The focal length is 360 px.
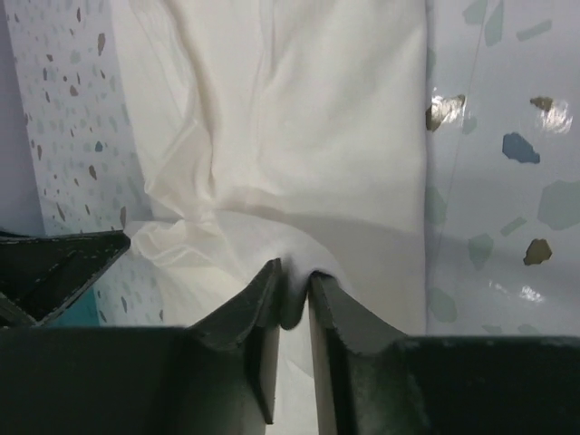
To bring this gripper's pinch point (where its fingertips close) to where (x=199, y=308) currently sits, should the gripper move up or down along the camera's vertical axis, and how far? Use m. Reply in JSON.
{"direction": "down", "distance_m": 0.053}

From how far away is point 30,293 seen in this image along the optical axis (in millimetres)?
238

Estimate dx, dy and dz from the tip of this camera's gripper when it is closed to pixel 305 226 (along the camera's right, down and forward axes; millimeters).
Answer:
(6, -16, 43)

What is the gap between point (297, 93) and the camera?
178mm

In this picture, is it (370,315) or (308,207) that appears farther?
(308,207)

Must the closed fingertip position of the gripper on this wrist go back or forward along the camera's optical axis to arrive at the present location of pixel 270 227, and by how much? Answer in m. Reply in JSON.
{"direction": "forward", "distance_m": 0.041}

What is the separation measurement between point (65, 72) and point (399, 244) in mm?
412

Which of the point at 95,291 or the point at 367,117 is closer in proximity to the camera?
the point at 367,117

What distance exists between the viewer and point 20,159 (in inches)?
21.08

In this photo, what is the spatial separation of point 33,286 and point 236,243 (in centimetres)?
15.1

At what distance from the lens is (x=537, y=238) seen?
142mm

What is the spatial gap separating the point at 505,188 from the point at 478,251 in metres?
0.030

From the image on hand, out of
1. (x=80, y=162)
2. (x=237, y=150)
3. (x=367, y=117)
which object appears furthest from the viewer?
(x=80, y=162)

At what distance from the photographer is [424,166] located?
16.1cm

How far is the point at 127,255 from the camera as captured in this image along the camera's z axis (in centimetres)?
38.8

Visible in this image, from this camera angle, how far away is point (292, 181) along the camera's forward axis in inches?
7.55

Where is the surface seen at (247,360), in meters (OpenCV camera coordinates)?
(-0.007, 0.021, 0.054)

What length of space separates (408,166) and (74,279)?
9.21 inches

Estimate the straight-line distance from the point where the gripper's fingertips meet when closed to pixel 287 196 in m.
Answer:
0.056

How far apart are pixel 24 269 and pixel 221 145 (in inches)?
6.28

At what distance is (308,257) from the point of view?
149 mm

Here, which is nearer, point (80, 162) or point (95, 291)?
point (80, 162)

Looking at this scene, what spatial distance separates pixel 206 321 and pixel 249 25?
179 mm

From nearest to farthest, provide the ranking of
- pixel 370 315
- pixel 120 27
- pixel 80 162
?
pixel 370 315, pixel 120 27, pixel 80 162

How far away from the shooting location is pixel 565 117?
0.422 feet

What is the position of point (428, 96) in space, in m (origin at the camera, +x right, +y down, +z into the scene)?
(0.058, -0.056, 0.157)

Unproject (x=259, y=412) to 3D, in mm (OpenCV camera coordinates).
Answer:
(-8, 40, 75)
